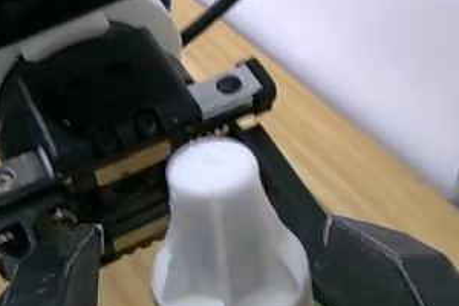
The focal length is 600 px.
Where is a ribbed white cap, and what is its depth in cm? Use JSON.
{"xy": [231, 280], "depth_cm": 9.0}
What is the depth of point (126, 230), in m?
0.15
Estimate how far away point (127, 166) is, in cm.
13.8
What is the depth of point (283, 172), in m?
0.15
